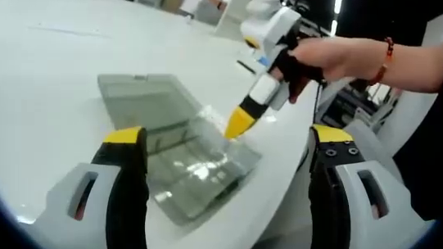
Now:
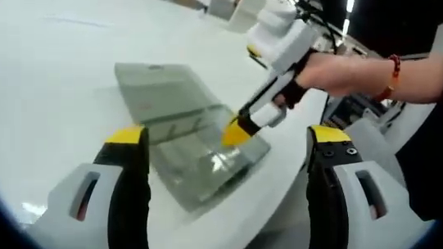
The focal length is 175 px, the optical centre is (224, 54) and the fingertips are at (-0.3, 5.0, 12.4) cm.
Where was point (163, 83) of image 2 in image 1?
[148, 95]
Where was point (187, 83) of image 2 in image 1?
[172, 94]
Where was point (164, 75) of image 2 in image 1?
[150, 86]
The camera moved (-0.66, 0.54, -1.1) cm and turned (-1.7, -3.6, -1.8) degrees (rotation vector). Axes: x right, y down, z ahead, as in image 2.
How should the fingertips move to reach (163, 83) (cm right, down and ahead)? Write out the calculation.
Same point in image 1: (148, 95)
Lens distortion: small
Without the rotation = (148, 95) rotated by (1.7, 3.6, 1.8) degrees = (160, 86)
Shift in x = 160 - 163 = -3 px, too small to triangulate
Estimated depth ≈ 29.0 cm
Right of the camera ≈ -10.8 cm
Down from the camera ≈ 5.2 cm
Offset = (right, down, depth) - fingertips = (-10.8, 5.2, 29.0) - (-0.3, 5.0, 12.4) = (-10.5, 0.2, 16.6) cm
Between the fingers? no
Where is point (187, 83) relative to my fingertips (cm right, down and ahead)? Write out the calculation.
Same point in image 1: (172, 94)
Lens distortion: small
Without the rotation = (172, 94) rotated by (1.7, 3.6, 1.8) degrees = (183, 87)
Shift in x = 183 - 187 = -4 px, too small to triangulate
Estimated depth ≈ 32.8 cm
Right of the camera ≈ -7.3 cm
Down from the camera ≈ 5.7 cm
Offset = (right, down, depth) - fingertips = (-7.3, 5.7, 32.8) - (-0.3, 5.0, 12.4) = (-7.0, 0.7, 20.4) cm
Between the fingers? no
